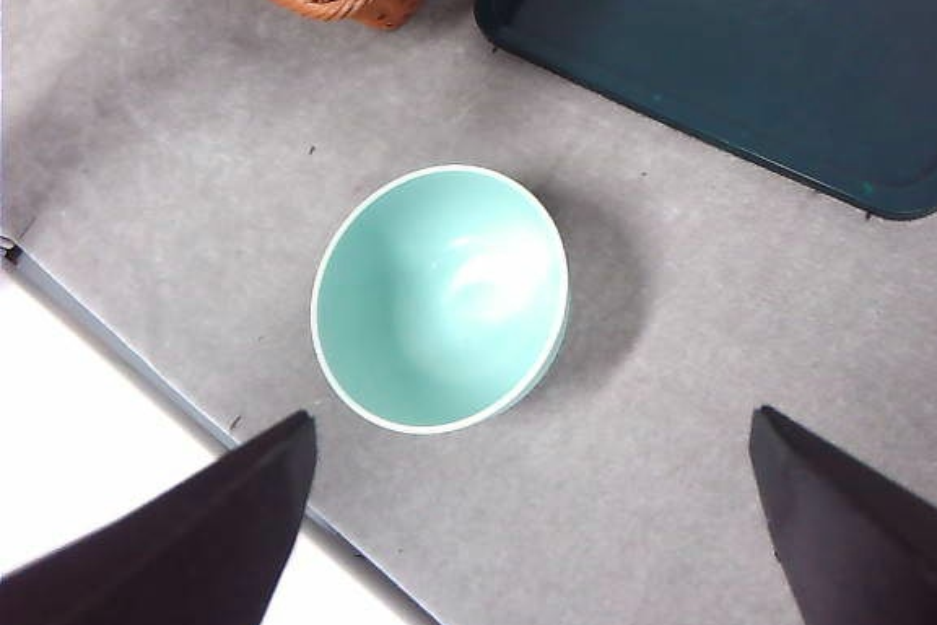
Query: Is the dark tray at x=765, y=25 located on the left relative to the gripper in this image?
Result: No.
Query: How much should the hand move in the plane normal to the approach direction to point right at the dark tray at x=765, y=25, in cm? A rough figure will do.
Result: 11 to the right; 5 up
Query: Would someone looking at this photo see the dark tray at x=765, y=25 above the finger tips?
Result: Yes.
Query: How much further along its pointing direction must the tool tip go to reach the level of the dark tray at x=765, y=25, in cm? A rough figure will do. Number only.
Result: 28
